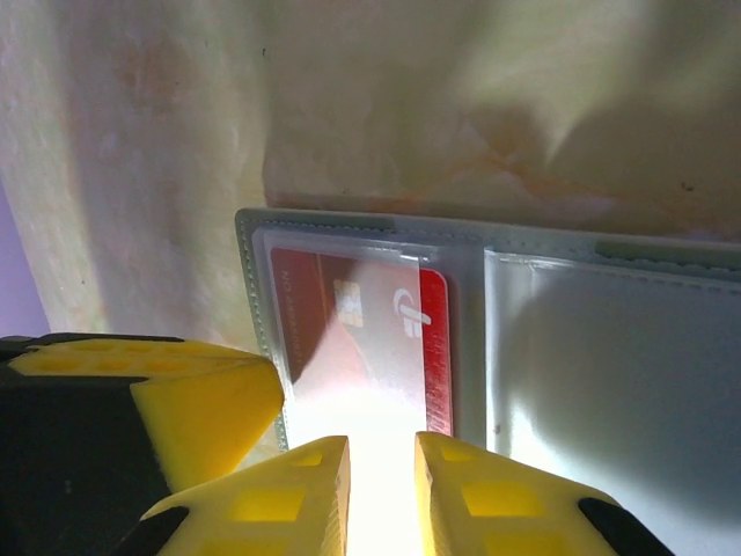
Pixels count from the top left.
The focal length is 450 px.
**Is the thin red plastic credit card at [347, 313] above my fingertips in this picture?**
yes

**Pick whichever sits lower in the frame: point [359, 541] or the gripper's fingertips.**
point [359, 541]

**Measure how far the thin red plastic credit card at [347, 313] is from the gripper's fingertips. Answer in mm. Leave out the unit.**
32

